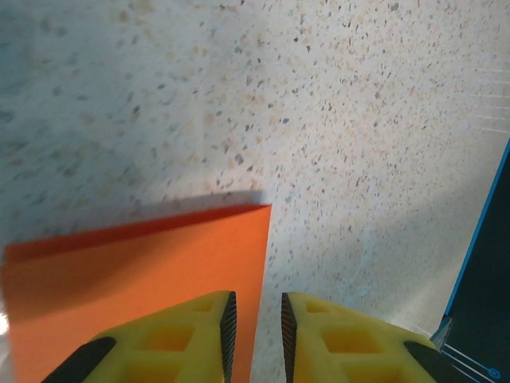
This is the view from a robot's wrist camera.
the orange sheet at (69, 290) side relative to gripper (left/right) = left
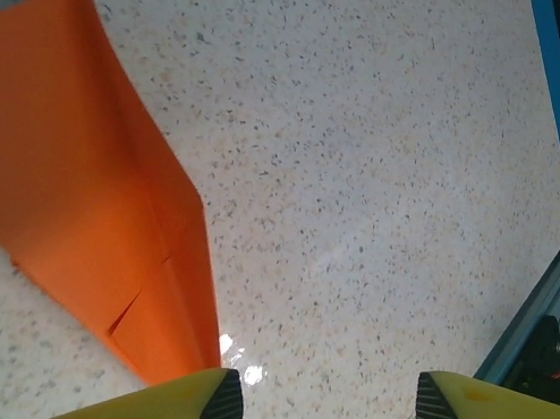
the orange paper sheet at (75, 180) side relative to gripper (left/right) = left
